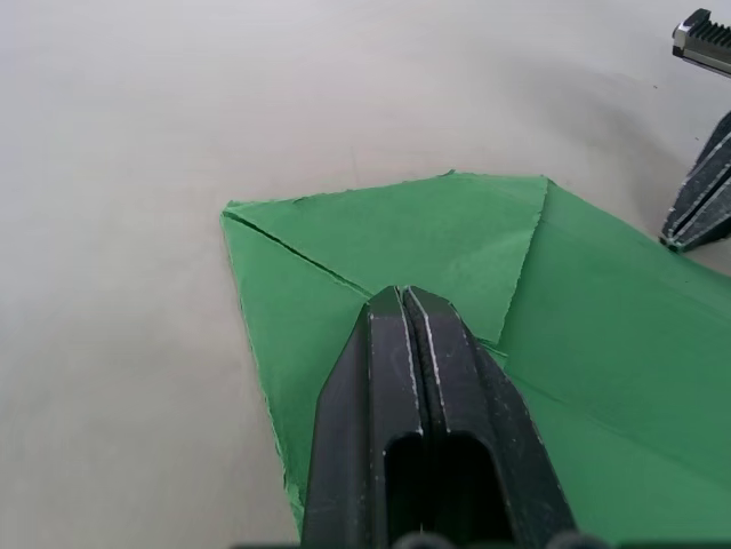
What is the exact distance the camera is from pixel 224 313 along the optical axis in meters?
0.11

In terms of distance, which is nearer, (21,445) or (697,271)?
(21,445)

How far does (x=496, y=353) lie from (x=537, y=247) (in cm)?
3.5

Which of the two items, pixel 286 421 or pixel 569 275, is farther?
pixel 569 275

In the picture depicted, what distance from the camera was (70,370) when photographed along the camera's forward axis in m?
0.10

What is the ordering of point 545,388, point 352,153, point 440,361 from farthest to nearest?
1. point 352,153
2. point 545,388
3. point 440,361

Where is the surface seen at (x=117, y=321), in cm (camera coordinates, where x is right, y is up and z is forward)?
(-5.7, -1.1, 10.2)

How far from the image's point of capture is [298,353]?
0.09m

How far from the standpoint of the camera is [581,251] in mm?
123

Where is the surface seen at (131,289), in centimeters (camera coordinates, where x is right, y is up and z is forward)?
(-5.6, -0.4, 10.8)

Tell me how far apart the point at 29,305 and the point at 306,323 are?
64 millimetres

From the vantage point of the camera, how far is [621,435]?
96 mm

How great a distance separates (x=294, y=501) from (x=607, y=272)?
9.7 cm

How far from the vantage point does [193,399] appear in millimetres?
94

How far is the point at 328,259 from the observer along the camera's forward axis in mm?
107

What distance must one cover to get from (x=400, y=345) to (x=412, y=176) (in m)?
0.09

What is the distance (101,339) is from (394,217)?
0.07 metres

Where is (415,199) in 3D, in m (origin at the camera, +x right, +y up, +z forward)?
(0.014, 0.020, 0.124)

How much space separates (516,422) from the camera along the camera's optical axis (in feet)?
0.20

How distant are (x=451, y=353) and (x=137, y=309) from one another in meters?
0.08

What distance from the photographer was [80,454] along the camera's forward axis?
0.09 meters

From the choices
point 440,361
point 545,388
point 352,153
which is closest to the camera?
point 440,361
